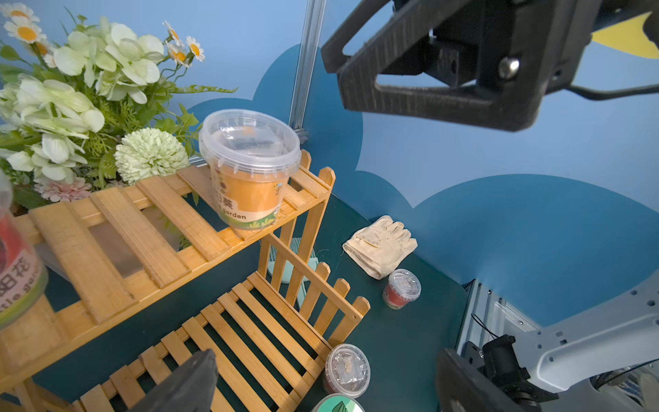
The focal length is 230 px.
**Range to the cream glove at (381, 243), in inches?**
The cream glove at (381, 243) sits about 24.3 inches away.

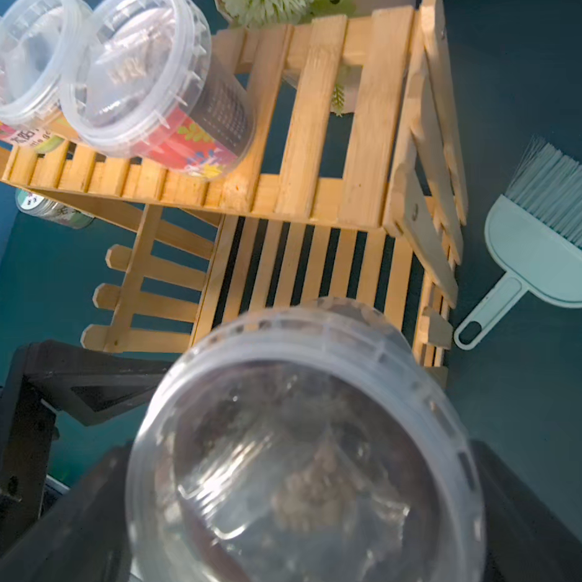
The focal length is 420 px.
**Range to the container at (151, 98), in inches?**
The container at (151, 98) sits about 6.1 inches away.

